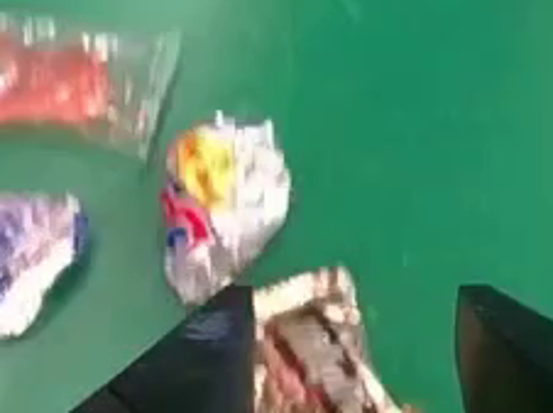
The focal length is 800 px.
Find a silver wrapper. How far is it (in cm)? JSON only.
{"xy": [231, 182], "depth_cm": 18.4}
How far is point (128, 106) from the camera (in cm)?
20.1
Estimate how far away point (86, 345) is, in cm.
17.9
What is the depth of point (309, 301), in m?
0.186
